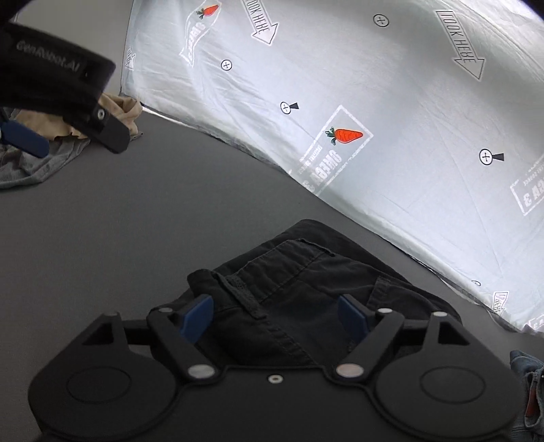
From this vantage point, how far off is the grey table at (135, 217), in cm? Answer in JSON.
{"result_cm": 31.5}
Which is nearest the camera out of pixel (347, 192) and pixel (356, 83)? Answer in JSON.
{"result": "pixel (356, 83)"}
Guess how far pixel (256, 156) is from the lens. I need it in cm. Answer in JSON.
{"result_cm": 60.0}
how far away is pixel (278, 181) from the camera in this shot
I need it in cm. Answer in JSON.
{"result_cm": 55.1}
